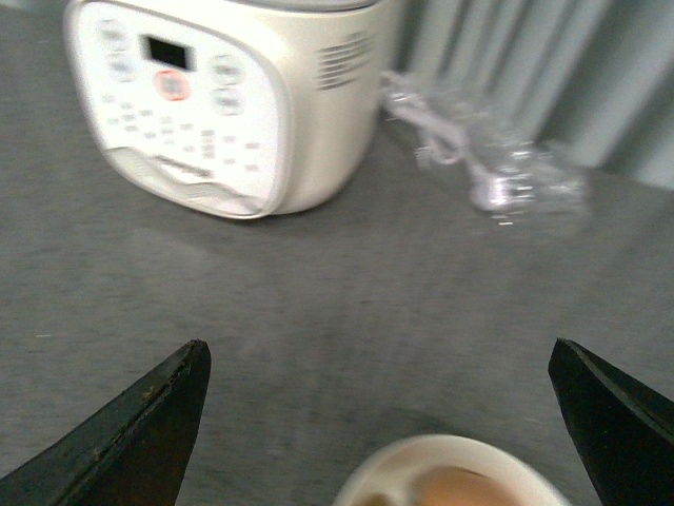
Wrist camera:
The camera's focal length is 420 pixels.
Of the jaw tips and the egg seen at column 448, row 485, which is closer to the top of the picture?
the jaw tips
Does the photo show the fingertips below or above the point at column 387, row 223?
below
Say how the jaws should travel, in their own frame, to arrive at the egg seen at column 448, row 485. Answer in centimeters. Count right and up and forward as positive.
4.2, -11.4, 3.6
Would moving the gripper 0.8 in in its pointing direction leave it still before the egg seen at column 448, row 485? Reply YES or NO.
YES
